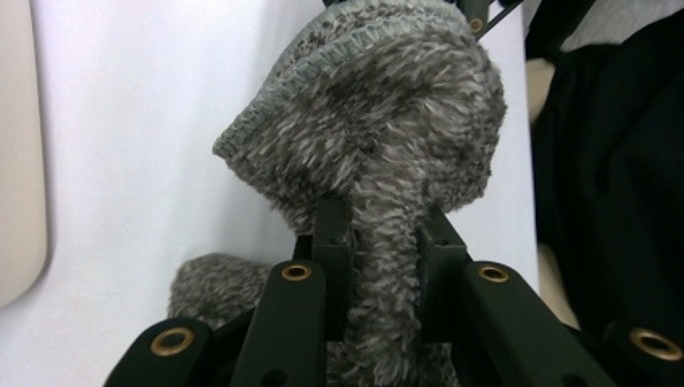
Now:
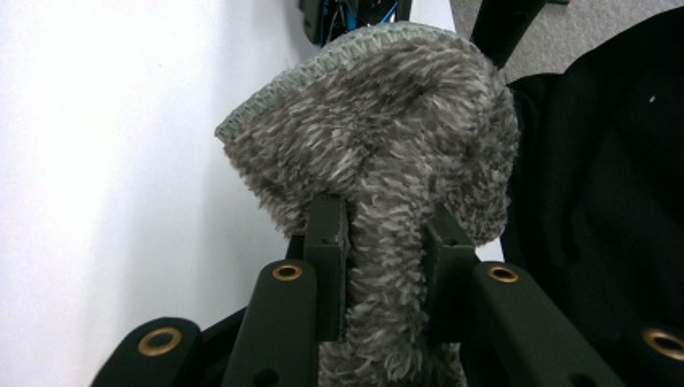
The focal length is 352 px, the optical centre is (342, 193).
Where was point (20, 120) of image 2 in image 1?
[177, 22]
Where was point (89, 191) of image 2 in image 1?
[219, 75]
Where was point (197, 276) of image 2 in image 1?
hidden
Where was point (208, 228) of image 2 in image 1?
hidden
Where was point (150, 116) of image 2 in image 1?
[265, 27]
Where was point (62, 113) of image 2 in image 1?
[204, 20]
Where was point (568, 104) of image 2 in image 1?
[624, 64]
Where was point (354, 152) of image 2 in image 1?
moved
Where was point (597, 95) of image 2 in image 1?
[656, 58]
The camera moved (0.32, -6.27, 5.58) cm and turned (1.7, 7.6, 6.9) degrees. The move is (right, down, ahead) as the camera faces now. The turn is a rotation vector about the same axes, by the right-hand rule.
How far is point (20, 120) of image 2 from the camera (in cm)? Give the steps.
Same point in image 1: (177, 22)
Lens distortion: small
Without the rotation = (177, 22) rotated by (-1.7, -7.6, -6.9) degrees = (98, 47)
Shift in x = 98 - 20 = 78 px
Pixels from centre = 98 - 342 = -244 px
Depth = (focal length · move right - pixels from centre · move ahead) / shift = (352 · 0.32 - (-244) · 5.58) / 78 = (112.64 - (-1361.52)) / 78 = 1474.16 / 78 = 18.9 cm
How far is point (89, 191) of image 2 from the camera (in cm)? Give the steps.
Same point in image 1: (219, 75)
Lens distortion: small
Without the rotation = (219, 75) rotated by (-1.7, -7.6, -6.9) degrees = (152, 99)
Shift in y = 99 - 191 = -92 px
Pixels from centre = 99 - 193 = -94 px
Depth = (focal length · move down - pixels from centre · move ahead) / shift = (352 · (-6.27) - (-94) · 5.58) / (-92) = (-2207.04 - (-524.52)) / (-92) = -1682.52 / (-92) = 18.3 cm
